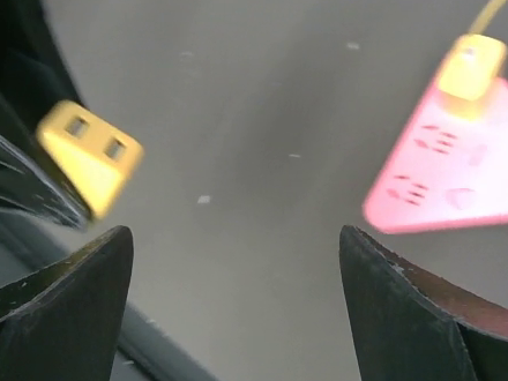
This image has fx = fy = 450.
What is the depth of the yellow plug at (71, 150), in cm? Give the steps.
Real size ≈ 4.2 cm
Edge pixels: (37, 128), (124, 184)
Size in the image = sqrt((124 - 37)^2 + (184 - 128)^2) = 103 px
Depth = focal length * real size / size in the image = 450 * 4.2 / 103 = 18.3 cm
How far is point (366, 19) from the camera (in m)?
0.389
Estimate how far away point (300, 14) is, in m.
0.409
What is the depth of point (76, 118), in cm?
19.4
